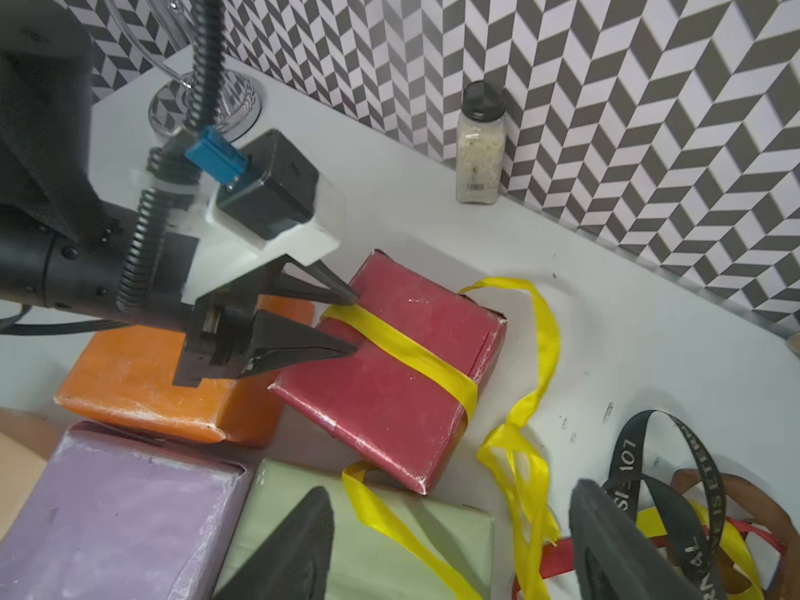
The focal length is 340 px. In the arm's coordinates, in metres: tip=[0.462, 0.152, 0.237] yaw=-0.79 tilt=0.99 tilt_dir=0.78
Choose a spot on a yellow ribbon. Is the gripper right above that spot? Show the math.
Yellow ribbon: pixel (526, 492)
Spot straight below the gripper: (421, 507)
Gap right in the picture ~ 0.090 m
Gap up in the picture ~ 0.013 m
Picture right, in the arm's axes = (cos(yaw), sin(yaw)) = (cos(-0.79), sin(-0.79)) = (0.704, -0.710)
Picture up, in the arm's axes = (-sin(yaw), cos(yaw)) = (0.710, 0.704)
Move = gap right * picture right + gap up * picture up = 0.090 * (0.704, -0.710) + 0.013 * (0.710, 0.704) = (0.073, -0.055) m
Target = tip + move = (0.462, 0.152) + (0.073, -0.055) = (0.535, 0.097) m
Length of the move = sqrt(0.073**2 + (-0.055)**2) = 0.091 m
Lined up (within 0.02 m)? 0.091 >= 0.02, so no
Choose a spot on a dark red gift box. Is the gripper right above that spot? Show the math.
Dark red gift box: pixel (376, 404)
Spot straight below the gripper: (421, 507)
Gap right in the picture ~ -0.033 m
Gap up in the picture ~ 0.062 m
Picture right, in the arm's axes = (cos(yaw), sin(yaw)) = (cos(-0.79), sin(-0.79)) = (0.704, -0.710)
Picture up, in the arm's axes = (-sin(yaw), cos(yaw)) = (0.710, 0.704)
Move = gap right * picture right + gap up * picture up = -0.033 * (0.704, -0.710) + 0.062 * (0.710, 0.704) = (0.021, 0.067) m
Target = tip + move = (0.462, 0.152) + (0.021, 0.067) = (0.483, 0.219) m
Length of the move = sqrt(0.021**2 + 0.067**2) = 0.070 m
Lined up (within 0.02 m)? 0.070 >= 0.02, so no
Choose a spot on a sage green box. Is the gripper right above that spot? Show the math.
Sage green box: pixel (376, 571)
Spot straight below the gripper: (421, 507)
Gap right in the picture ~ -0.027 m
Gap up in the picture ~ -0.033 m
Picture right, in the arm's axes = (cos(yaw), sin(yaw)) = (cos(-0.79), sin(-0.79)) = (0.704, -0.710)
Picture up, in the arm's axes = (-sin(yaw), cos(yaw)) = (0.710, 0.704)
Move = gap right * picture right + gap up * picture up = -0.027 * (0.704, -0.710) + (-0.033) * (0.710, 0.704) = (-0.042, -0.004) m
Target = tip + move = (0.462, 0.152) + (-0.042, -0.004) = (0.420, 0.148) m
Length of the move = sqrt((-0.042)**2 + (-0.004)**2) = 0.042 m
Lined up (within 0.02 m)? 0.042 >= 0.02, so no
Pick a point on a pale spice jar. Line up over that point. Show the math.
Pale spice jar: pixel (482, 107)
Spot straight below the gripper: (421, 507)
Gap right in the picture ~ 0.061 m
Gap up in the picture ~ 0.333 m
Picture right, in the arm's axes = (cos(yaw), sin(yaw)) = (cos(-0.79), sin(-0.79)) = (0.704, -0.710)
Picture up, in the arm's axes = (-sin(yaw), cos(yaw)) = (0.710, 0.704)
Move = gap right * picture right + gap up * picture up = 0.061 * (0.704, -0.710) + 0.333 * (0.710, 0.704) = (0.279, 0.191) m
Target = tip + move = (0.462, 0.152) + (0.279, 0.191) = (0.741, 0.343) m
Length of the move = sqrt(0.279**2 + 0.191**2) = 0.338 m
Lined up before moving (within 0.02 m)? 0.338 >= 0.02, so no
